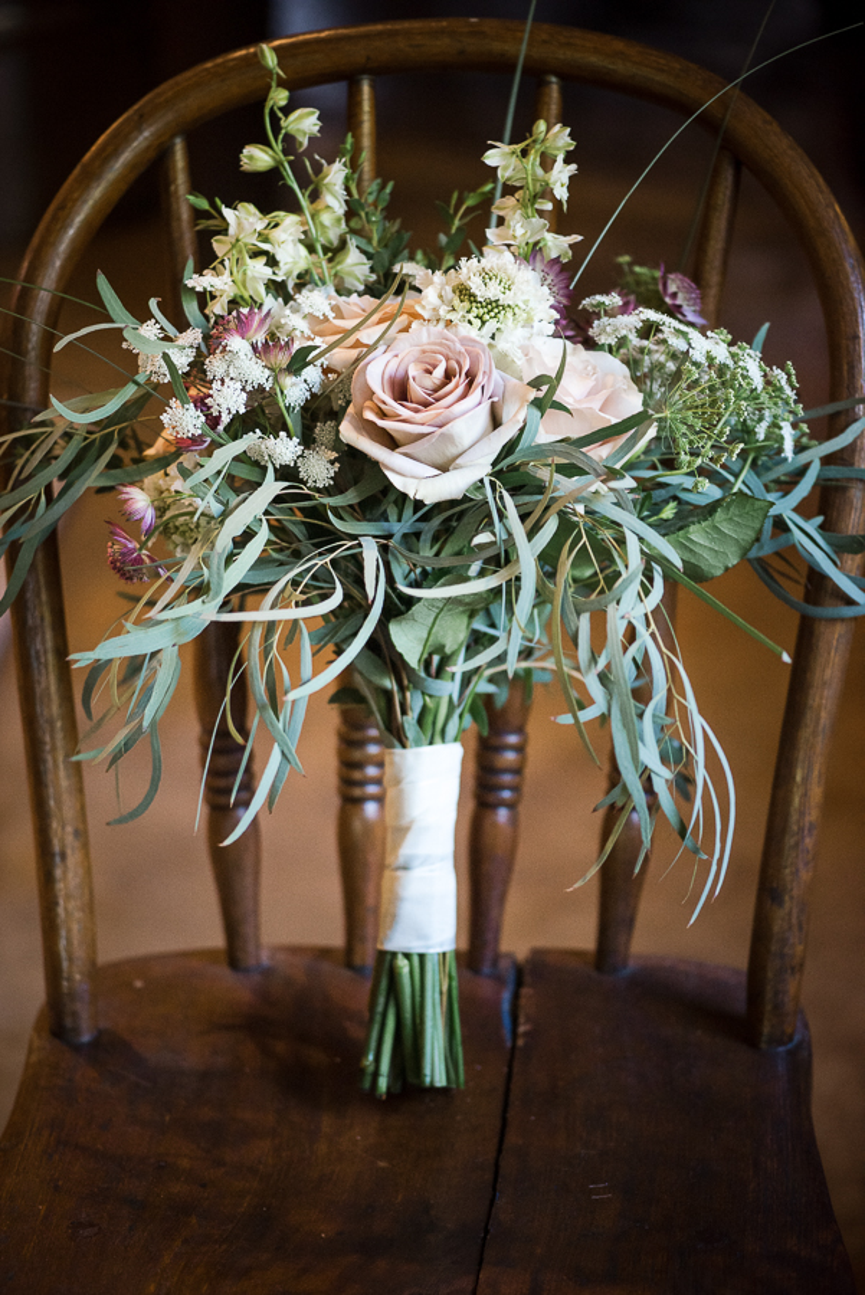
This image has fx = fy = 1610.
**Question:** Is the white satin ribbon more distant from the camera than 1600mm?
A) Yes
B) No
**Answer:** B)

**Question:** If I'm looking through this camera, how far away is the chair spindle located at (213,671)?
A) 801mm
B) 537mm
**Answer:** A)

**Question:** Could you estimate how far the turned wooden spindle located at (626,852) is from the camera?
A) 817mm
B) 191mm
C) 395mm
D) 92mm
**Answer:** A)

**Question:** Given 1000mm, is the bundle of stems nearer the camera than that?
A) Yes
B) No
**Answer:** A)

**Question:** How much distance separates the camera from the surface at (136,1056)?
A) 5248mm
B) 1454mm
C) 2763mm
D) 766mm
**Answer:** D)

